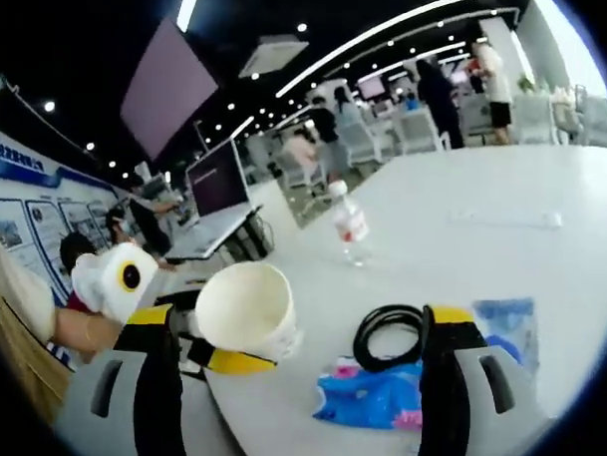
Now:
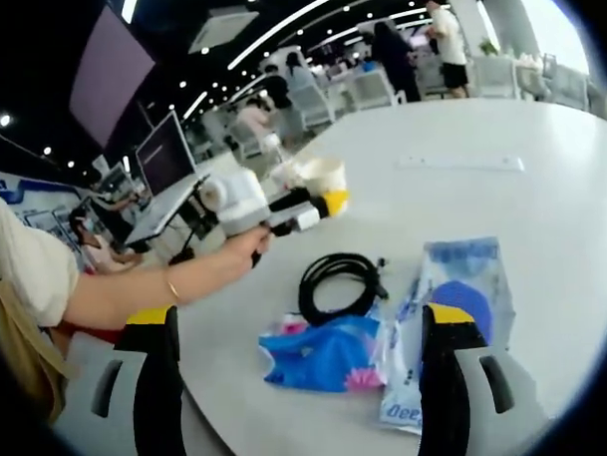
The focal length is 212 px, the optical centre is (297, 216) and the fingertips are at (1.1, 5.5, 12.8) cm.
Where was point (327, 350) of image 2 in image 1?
[381, 394]
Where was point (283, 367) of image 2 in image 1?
[336, 406]
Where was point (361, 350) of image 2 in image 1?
[413, 395]
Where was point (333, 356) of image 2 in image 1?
[386, 399]
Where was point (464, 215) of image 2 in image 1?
[508, 273]
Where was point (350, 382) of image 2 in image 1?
[398, 421]
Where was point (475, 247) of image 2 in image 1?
[517, 306]
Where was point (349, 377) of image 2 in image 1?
[398, 417]
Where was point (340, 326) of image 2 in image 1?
[396, 373]
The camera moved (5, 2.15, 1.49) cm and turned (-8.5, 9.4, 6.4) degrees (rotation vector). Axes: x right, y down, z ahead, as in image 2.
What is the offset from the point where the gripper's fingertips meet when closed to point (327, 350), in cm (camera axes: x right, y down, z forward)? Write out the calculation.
Same point in image 1: (381, 394)
Lens distortion: too large to triangulate
Depth by eye ≈ 16.6 cm
Right of the camera ≈ 2.7 cm
Down from the camera ≈ 12.3 cm
From the fingertips = (right, down, depth) − fingertips = (2.7, 12.3, 16.6) − (1.1, 5.5, 12.8) = (1.6, 6.8, 3.8) cm
Between the fingers? no
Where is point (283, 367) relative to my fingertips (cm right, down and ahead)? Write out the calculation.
Same point in image 1: (336, 406)
Lens distortion: too large to triangulate
Depth by eye ≈ 18.1 cm
Right of the camera ≈ -1.5 cm
Down from the camera ≈ 15.8 cm
From the fingertips = (right, down, depth) − fingertips = (-1.5, 15.8, 18.1) − (1.1, 5.5, 12.8) = (-2.6, 10.3, 5.3) cm
Between the fingers? no
